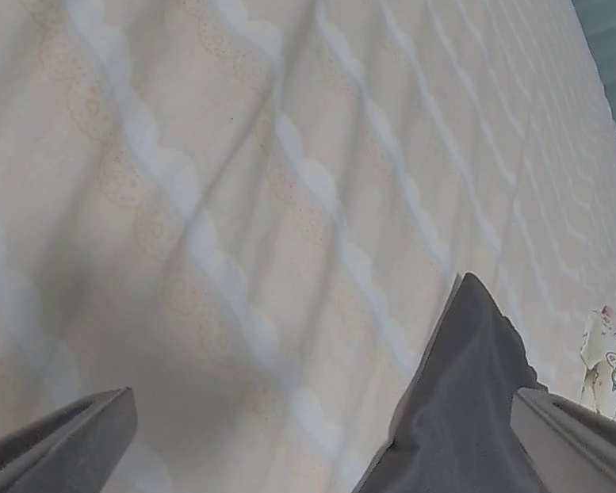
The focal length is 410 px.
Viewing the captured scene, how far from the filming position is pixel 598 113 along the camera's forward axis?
83.3 centimetres

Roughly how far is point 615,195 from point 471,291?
2.722 ft

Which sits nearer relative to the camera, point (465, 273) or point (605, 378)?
point (465, 273)

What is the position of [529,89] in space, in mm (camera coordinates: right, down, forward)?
(294, -202, 475)

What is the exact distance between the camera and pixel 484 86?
1.227 ft

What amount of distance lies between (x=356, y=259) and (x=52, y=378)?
0.162 metres

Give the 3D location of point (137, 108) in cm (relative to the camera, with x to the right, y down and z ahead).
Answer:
(-6.8, -5.3, 15.1)

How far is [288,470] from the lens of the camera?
0.191 metres

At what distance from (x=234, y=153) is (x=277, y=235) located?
0.044 metres

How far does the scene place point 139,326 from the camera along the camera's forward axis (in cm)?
14.7

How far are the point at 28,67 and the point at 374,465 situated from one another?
0.263 m

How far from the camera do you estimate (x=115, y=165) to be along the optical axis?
0.473 feet

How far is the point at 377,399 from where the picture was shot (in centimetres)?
23.8

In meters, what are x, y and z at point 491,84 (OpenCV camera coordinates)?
(0.195, -0.169, 0.390)

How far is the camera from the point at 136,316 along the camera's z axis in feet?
0.480

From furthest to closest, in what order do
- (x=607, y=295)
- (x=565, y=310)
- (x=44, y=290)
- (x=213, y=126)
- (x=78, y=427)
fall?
(x=607, y=295) → (x=565, y=310) → (x=213, y=126) → (x=44, y=290) → (x=78, y=427)

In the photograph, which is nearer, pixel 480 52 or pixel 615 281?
pixel 480 52

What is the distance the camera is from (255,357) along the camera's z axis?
0.182m

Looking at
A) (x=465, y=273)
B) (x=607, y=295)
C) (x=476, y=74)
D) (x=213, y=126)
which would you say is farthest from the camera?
(x=607, y=295)

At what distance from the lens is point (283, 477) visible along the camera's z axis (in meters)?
0.188

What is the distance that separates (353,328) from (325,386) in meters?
0.036

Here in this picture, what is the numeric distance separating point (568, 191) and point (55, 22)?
632 millimetres

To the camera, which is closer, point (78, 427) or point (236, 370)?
point (78, 427)
